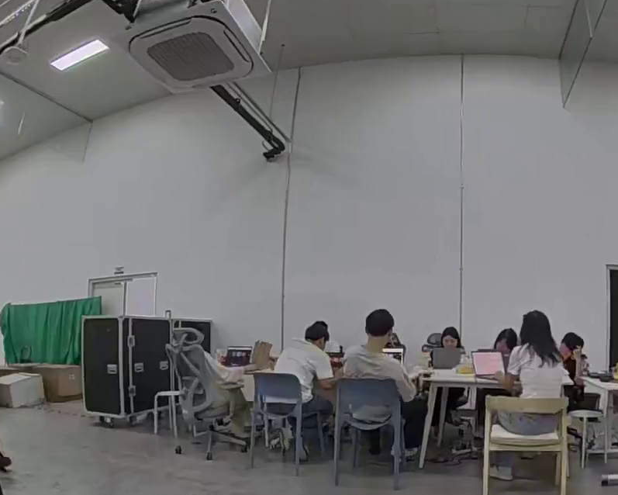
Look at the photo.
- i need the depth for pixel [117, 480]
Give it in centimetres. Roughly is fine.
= 297
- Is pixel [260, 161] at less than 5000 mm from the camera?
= no
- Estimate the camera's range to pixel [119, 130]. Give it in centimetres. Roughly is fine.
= 858
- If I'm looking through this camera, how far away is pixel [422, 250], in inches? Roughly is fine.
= 239
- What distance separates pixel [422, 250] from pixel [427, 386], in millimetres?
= 2987
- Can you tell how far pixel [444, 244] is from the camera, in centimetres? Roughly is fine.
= 598
